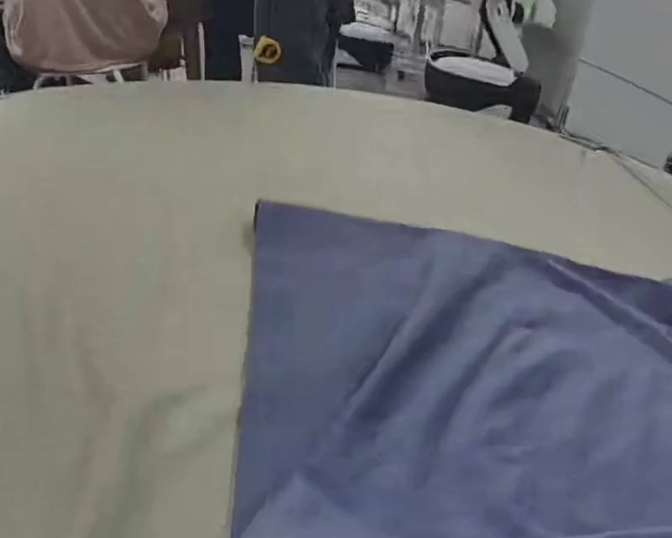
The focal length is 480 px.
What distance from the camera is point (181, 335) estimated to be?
0.309 m

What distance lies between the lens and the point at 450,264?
0.419 metres

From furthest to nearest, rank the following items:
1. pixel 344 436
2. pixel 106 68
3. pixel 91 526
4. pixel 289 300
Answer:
pixel 106 68 → pixel 289 300 → pixel 344 436 → pixel 91 526

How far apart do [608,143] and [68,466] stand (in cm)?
367.2

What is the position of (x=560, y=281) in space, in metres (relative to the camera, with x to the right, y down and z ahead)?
(0.223, 0.002, 0.451)

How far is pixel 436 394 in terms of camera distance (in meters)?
0.301

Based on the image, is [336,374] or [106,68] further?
[106,68]

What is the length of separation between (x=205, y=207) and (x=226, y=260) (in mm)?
96

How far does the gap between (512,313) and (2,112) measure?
0.870 metres

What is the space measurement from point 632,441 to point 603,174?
0.736 metres

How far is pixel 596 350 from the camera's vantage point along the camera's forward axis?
1.241 feet

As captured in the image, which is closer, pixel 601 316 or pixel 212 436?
pixel 212 436

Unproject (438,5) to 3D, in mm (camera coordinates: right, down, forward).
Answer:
(873, -2048, 3414)

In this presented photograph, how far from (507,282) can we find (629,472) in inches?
7.80

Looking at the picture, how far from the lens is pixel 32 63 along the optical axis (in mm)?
1011

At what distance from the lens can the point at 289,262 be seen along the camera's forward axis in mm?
390

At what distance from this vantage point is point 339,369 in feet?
0.994

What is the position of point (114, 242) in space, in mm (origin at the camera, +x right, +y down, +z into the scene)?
(-191, -30, 390)

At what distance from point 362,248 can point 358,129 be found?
0.373 meters

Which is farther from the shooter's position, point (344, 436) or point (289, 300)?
point (289, 300)

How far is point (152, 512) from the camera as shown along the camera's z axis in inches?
7.91

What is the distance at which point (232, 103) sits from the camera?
0.775 m

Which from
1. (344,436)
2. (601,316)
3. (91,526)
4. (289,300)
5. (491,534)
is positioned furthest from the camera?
(601,316)
